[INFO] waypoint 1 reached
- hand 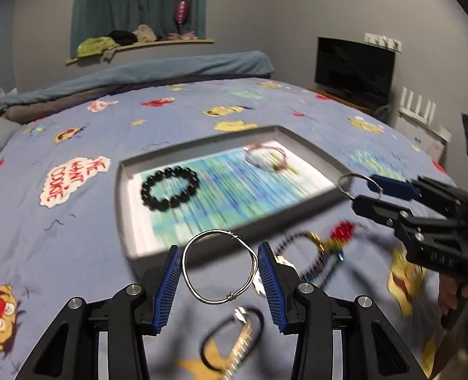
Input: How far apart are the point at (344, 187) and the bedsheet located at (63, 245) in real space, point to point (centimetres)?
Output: 36.9 cm
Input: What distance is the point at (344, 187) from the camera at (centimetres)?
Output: 24.9 cm
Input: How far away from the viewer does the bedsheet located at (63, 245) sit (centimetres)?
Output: 18.3 cm
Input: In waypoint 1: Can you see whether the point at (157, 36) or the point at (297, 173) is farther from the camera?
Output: the point at (157, 36)
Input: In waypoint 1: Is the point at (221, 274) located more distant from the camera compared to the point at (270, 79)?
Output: no
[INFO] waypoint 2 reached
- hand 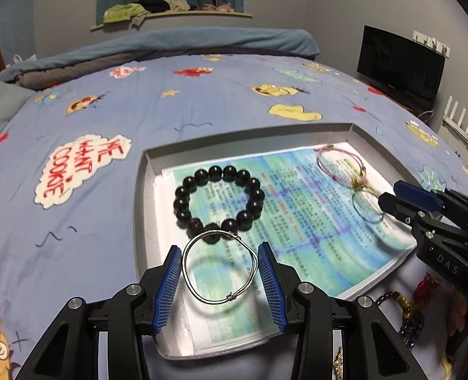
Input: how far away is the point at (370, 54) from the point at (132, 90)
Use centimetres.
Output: 165.9 cm
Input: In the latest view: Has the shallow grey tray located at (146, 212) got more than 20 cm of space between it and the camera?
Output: no
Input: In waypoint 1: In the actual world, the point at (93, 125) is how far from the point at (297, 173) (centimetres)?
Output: 59.0 cm
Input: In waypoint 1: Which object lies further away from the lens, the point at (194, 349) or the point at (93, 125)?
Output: the point at (93, 125)
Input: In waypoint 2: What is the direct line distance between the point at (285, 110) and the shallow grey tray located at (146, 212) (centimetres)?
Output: 30.6 cm
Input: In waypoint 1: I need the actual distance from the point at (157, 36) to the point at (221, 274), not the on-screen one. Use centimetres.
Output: 276.5 cm
